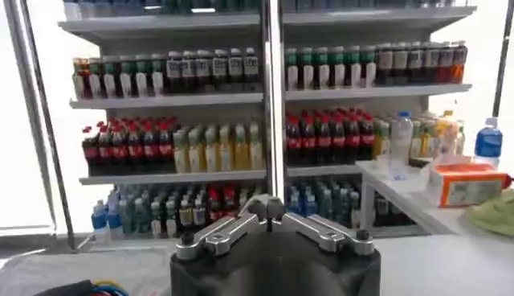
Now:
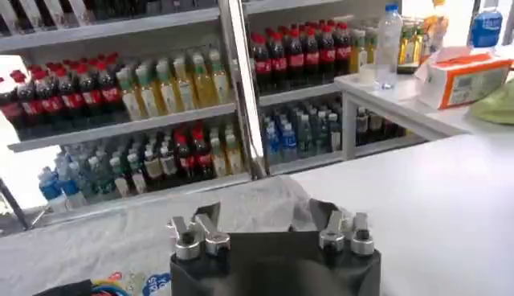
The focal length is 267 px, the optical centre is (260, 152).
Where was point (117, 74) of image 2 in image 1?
[174, 134]
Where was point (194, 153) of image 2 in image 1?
[223, 209]
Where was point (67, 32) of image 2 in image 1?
[146, 100]
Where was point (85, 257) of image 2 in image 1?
[133, 279]
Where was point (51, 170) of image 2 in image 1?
[104, 203]
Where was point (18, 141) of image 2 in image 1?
[87, 176]
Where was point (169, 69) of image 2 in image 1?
[215, 135]
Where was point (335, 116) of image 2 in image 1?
[356, 195]
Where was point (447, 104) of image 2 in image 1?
[445, 204]
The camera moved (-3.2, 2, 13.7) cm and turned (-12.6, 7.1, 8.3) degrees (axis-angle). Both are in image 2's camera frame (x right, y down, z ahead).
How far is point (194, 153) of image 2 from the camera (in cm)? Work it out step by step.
In image 1: (223, 209)
Lens distortion: small
With the camera's turn undone = (223, 209) rotated by (12.6, -7.1, -8.3) degrees = (194, 157)
Disparity in y = 157 - 153 = 4 px, too small to triangulate
Estimated depth: about 116.9 cm
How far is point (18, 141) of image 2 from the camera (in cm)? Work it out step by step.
In image 1: (87, 176)
Lens distortion: small
With the camera's turn undone = (87, 176) rotated by (12.6, -7.1, -8.3) degrees = (39, 146)
Disparity in x = 39 - 18 = 21 px
Pixels from centre = 39 - 260 = -221 px
Depth = (focal length * move right - pixels from centre * move ahead) / disparity = (267 * (-3.2) - (-221) * 13.7) / 21 = (-854.4 - (-3027.7)) / 21 = 2173.3 / 21 = 103.5 cm
